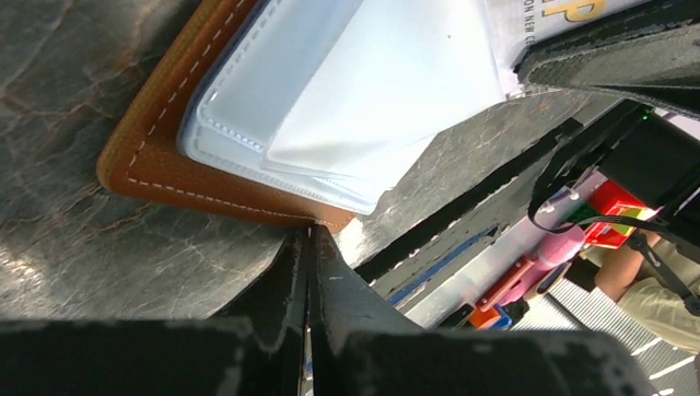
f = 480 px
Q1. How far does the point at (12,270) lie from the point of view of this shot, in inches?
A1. 3.2 in.

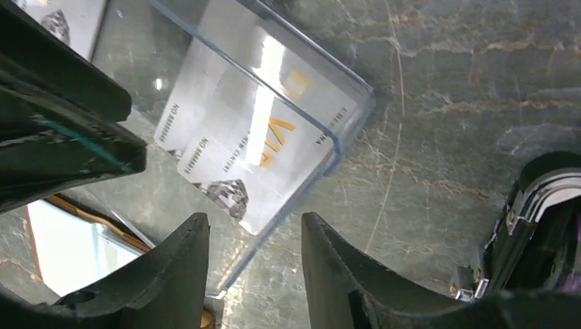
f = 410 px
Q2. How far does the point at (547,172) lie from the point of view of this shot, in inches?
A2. 5.1 in.

